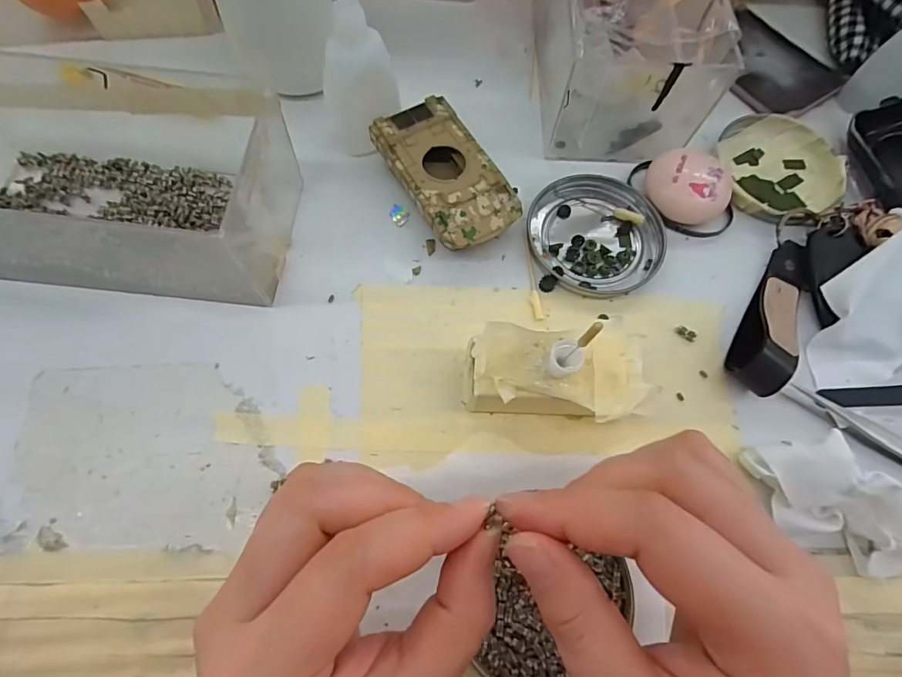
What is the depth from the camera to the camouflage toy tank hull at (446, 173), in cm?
27.9
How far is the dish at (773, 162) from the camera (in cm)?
30.4
